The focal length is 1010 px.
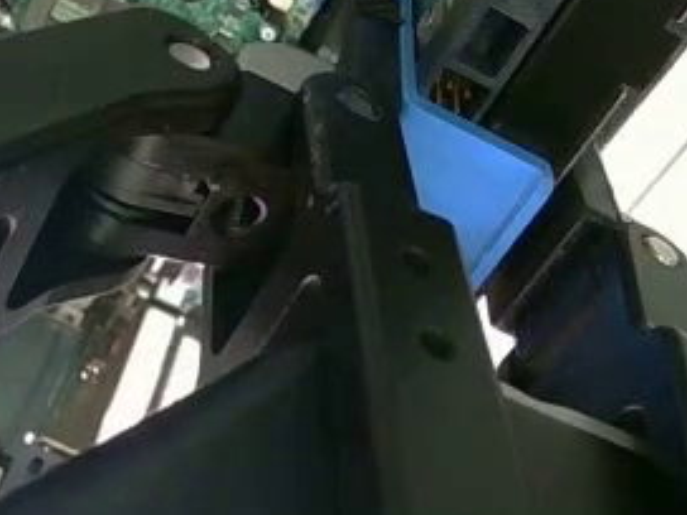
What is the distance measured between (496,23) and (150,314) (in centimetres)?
42.1

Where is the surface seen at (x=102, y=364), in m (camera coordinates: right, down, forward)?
(-0.109, 0.048, 0.470)

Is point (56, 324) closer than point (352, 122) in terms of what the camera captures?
No

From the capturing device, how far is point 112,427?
0.458 meters

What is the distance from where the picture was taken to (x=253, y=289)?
0.109 metres

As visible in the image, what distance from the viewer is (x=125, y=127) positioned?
9.7 centimetres

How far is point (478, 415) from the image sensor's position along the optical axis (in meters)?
0.077

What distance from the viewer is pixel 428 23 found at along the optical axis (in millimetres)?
138

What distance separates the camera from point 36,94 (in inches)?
3.59

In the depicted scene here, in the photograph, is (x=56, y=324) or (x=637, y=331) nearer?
(x=637, y=331)

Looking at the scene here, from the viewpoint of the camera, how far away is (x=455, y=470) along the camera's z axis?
71 mm

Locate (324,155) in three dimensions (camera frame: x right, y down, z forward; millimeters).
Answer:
(-2, -10, 100)

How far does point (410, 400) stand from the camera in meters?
0.075

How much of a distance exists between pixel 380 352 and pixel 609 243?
2.23 inches

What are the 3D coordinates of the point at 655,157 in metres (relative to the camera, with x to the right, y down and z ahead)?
(0.151, -0.048, 0.476)

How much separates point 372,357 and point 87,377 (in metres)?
0.411

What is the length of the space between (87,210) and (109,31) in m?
0.019

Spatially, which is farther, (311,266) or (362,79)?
(362,79)

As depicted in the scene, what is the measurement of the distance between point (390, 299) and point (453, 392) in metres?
0.010

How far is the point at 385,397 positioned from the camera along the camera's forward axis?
0.243 ft

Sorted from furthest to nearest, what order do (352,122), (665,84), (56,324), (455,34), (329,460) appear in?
(56,324) → (665,84) → (455,34) → (352,122) → (329,460)

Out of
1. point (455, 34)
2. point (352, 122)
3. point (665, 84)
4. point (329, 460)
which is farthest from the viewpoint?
point (665, 84)
